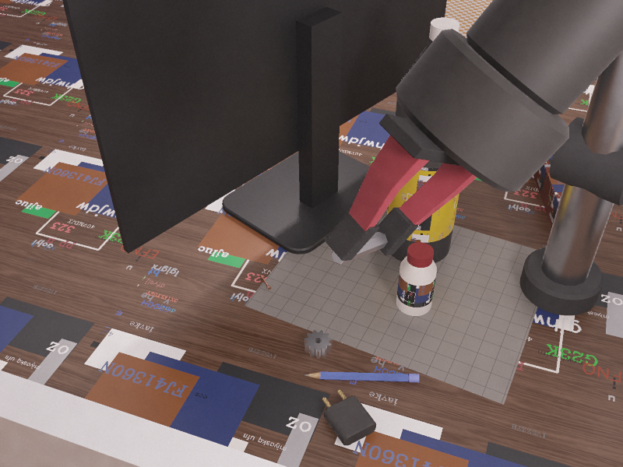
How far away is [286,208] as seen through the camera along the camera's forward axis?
96.8cm

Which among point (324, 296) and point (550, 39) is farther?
point (324, 296)

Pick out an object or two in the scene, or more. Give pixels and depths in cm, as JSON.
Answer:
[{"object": "bottle", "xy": [417, 280], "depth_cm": 78.6}, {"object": "plug", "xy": [349, 419], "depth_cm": 69.5}]

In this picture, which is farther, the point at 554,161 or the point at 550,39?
the point at 554,161

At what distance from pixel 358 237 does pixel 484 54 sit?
104 millimetres

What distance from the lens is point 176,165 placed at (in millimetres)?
766

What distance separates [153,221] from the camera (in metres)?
0.778

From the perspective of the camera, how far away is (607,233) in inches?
36.96

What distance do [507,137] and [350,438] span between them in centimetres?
46.0

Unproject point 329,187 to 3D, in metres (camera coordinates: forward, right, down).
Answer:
(0.977, 0.026, -0.066)

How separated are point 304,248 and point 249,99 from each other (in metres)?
0.213

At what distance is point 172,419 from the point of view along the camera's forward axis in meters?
0.717

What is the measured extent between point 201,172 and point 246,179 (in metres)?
0.083

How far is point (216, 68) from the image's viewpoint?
747mm

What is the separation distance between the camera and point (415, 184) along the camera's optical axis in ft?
2.662

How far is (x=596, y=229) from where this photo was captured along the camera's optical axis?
0.758 meters

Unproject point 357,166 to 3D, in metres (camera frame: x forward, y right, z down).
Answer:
(1.047, 0.071, -0.103)
